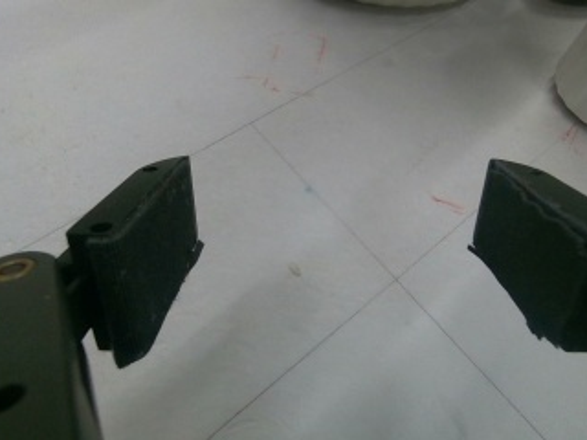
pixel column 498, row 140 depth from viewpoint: 0.180 m
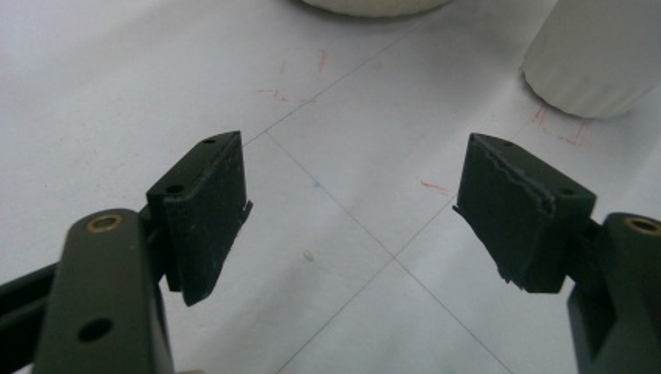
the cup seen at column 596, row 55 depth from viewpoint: 0.152 m
